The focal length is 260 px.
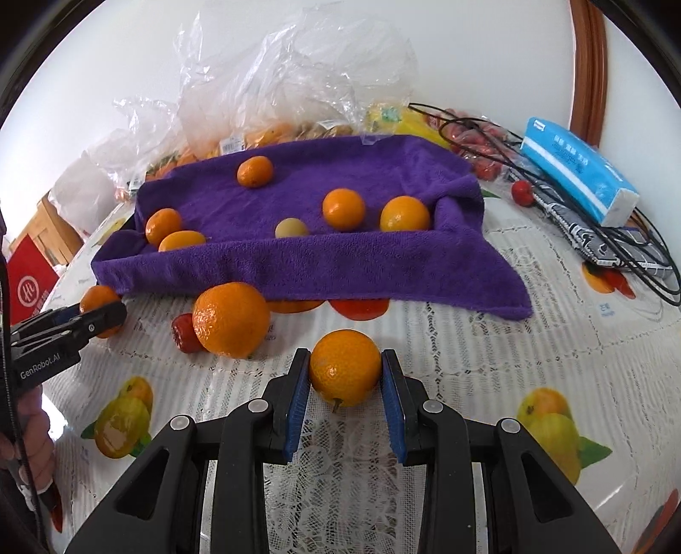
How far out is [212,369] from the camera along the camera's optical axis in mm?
133

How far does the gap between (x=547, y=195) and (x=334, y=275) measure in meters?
0.24

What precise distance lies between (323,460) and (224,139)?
0.44m

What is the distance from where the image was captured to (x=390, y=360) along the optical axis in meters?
0.10

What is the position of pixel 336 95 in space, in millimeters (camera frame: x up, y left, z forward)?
(232, 11, 251)

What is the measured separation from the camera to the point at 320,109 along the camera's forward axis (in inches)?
12.04

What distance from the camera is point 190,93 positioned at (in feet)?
0.65

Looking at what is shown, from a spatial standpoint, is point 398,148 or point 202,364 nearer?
point 202,364

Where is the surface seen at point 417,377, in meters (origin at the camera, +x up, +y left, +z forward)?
(-0.043, -0.035, 0.121)

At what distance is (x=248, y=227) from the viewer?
8.50 inches

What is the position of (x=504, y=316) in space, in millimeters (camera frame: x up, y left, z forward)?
(-16, -95, 135)

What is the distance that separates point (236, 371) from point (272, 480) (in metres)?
0.06

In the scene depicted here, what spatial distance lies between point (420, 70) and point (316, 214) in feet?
1.19

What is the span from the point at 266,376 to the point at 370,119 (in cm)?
32.8

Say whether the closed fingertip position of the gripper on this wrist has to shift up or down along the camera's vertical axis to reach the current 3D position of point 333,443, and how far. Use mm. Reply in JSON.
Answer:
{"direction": "down", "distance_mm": 33}

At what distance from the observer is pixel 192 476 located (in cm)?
5.0

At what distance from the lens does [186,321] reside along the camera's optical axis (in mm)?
131

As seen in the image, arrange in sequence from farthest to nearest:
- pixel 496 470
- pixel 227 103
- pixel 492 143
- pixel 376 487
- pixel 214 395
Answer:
pixel 227 103, pixel 492 143, pixel 214 395, pixel 376 487, pixel 496 470

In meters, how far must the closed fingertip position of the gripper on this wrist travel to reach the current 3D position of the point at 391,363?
0.03

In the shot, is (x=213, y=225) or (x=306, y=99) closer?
(x=213, y=225)

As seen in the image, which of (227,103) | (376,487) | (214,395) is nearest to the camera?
(376,487)

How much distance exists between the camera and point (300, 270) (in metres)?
0.15

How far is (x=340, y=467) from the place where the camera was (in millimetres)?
96

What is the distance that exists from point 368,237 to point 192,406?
0.14 metres

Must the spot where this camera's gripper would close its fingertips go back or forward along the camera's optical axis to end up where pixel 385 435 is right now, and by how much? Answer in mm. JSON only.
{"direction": "back", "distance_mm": 25}

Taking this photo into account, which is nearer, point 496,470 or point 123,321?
point 496,470

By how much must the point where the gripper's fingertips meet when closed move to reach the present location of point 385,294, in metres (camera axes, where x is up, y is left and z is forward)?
(0.034, -0.022, 0.022)
